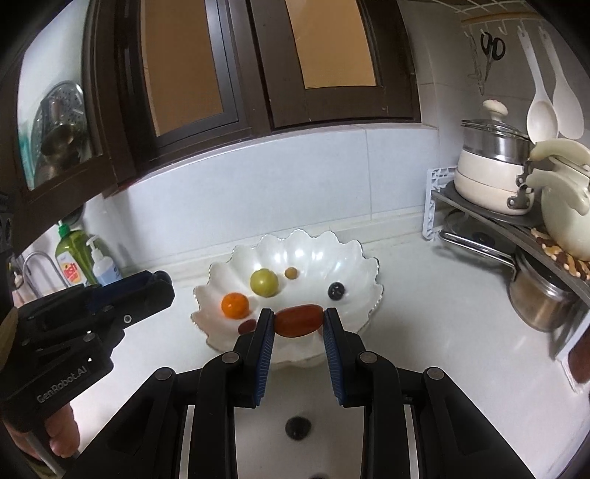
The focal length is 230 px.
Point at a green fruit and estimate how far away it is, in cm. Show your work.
Location: (264, 282)
Edge pixels: (249, 282), (278, 282)
Size in pixels = 278 − 249 = 29 px
Physical size ≈ 4.9 cm
Distance = focal length × physical size / size in pixels = 230 × 4.9 / 29 = 38.9 cm
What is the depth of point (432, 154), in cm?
41.0
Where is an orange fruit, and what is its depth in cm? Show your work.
Location: (235, 305)
Edge pixels: (232, 292), (237, 319)
Size in pixels = √((237 − 232)² + (319 − 292)²) = 27 px
Physical size ≈ 4.3 cm
Distance = focal length × physical size / size in pixels = 230 × 4.3 / 27 = 36.6 cm
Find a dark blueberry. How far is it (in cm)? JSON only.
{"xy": [298, 427], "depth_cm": 18.6}
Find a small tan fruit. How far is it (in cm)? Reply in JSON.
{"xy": [290, 273], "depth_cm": 41.2}
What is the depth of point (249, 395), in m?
0.07
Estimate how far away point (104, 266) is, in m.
0.36
